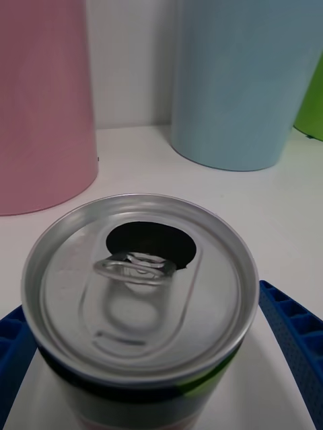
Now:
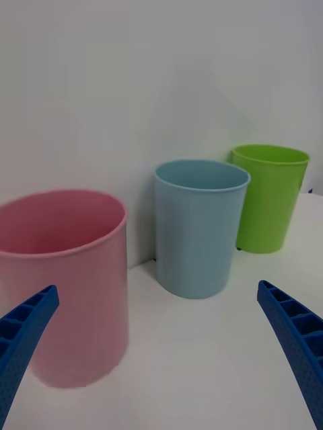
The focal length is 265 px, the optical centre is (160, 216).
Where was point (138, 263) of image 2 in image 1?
[151, 123]
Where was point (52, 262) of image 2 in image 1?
out of view
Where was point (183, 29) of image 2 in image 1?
out of view
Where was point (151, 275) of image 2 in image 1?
[164, 136]
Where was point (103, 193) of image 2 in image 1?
out of view
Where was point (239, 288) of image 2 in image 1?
[293, 174]
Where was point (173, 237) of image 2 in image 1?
[196, 34]
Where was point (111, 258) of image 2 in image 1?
out of view
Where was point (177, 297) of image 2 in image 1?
[188, 163]
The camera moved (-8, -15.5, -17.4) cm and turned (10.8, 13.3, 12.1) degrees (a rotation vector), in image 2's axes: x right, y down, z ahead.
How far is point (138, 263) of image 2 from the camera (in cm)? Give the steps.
Same point in image 1: (151, 123)
Lens distortion: small
Corrected for the turn = (151, 123) rotated by (-10.8, -13.3, -12.1) degrees = (76, 184)
Disparity in y = 184 - 263 = -79 px
Pixels from centre = 184 - 216 = -32 px
Depth = (focal length · move down - pixels from centre · move ahead) / disparity = (265 · (-15.5) - (-32) · (-17.4)) / (-79) = (-4107.5 - 556.8) / (-79) = -4664.3 / (-79) = 59.0 cm
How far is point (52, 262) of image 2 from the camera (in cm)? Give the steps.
Same point in image 1: out of view, so can't triangulate
Estimated depth ≈ 24.7 cm
